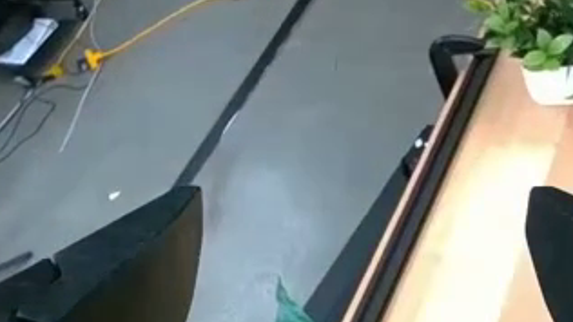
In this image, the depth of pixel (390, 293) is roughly 581 millimeters.
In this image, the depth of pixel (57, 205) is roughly 2477 millimeters.
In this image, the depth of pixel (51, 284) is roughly 72 millimeters.
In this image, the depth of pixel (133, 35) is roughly 3163 millimeters.
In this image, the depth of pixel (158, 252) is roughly 87 millimeters.
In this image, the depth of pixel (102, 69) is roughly 3053 millimeters.
